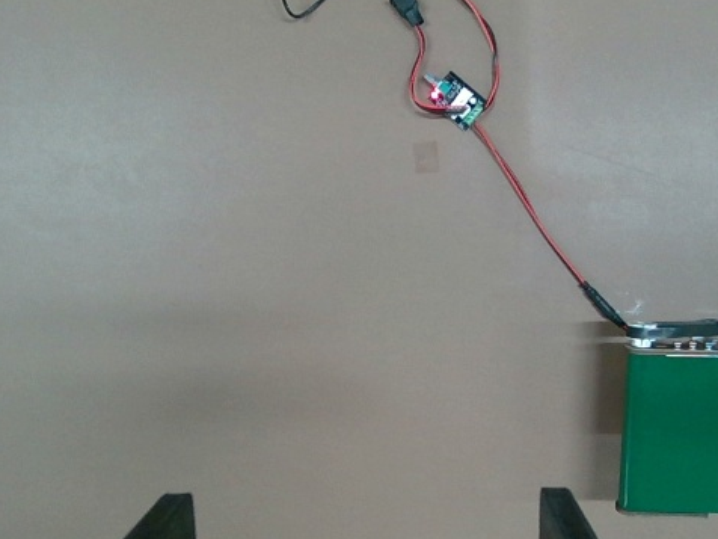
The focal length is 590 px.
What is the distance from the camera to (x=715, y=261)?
1.825 ft

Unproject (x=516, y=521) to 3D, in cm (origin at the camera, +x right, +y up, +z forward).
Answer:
(16.6, -26.6, 59.8)

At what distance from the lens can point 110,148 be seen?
605 millimetres

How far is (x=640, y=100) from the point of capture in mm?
551

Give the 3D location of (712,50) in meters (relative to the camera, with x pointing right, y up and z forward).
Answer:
(0.342, 0.212, 0.540)

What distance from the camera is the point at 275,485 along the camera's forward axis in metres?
0.618

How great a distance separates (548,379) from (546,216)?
0.166 meters

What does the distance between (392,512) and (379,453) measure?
0.217 feet

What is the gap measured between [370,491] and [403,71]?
16.88 inches

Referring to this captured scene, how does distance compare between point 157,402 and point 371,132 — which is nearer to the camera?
point 371,132

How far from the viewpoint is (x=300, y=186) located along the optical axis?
590mm

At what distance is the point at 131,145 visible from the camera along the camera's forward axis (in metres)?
0.603

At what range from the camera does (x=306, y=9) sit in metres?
0.576

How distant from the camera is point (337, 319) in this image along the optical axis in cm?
59.8

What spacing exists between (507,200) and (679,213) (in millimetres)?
172

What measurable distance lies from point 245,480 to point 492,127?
443mm

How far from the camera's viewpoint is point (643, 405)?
510 mm

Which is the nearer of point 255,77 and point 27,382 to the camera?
point 255,77

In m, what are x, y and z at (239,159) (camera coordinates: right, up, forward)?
(-0.118, 0.109, 0.594)

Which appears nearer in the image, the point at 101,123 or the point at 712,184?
the point at 712,184

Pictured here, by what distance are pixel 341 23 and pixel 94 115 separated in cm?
26.2
